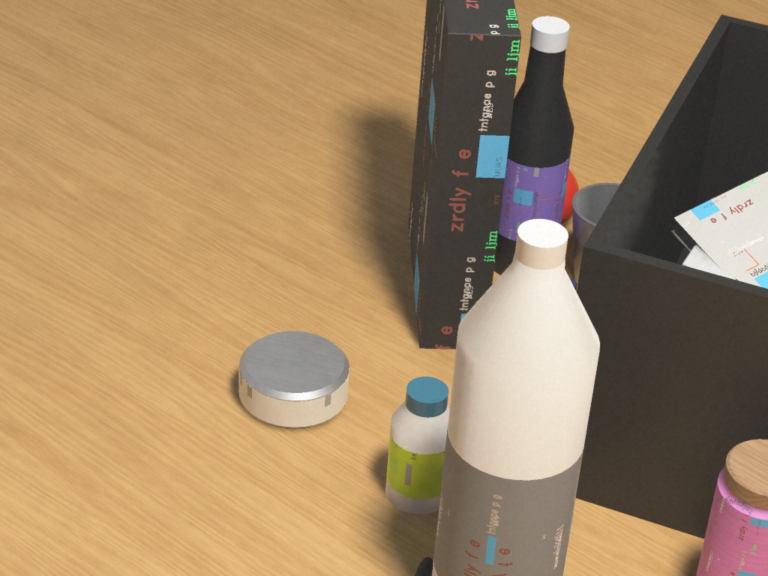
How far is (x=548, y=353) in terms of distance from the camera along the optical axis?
3.613ft

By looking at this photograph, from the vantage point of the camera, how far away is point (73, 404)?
1420mm

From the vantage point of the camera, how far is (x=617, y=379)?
4.247ft

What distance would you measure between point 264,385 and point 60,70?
1.870 feet

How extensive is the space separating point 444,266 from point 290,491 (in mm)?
226

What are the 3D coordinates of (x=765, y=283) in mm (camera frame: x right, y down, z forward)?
(285, -3, 1378)

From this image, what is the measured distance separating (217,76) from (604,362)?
687mm

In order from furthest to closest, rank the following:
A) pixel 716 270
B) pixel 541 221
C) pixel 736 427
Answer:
pixel 716 270
pixel 736 427
pixel 541 221

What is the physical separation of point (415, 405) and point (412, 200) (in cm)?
35.3

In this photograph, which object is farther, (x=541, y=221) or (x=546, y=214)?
(x=546, y=214)

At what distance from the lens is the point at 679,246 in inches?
63.28

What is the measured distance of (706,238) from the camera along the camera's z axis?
55.32 inches

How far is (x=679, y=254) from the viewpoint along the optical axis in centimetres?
162.2

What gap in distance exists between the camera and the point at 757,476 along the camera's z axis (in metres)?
1.194

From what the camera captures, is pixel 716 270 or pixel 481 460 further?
pixel 716 270

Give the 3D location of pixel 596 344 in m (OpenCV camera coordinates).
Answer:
(0.130, 0.035, 1.130)

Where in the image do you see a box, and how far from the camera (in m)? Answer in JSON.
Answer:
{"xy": [460, 158], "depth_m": 1.396}

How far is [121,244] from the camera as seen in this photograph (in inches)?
62.86

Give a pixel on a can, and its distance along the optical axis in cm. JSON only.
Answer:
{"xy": [293, 379], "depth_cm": 140.5}
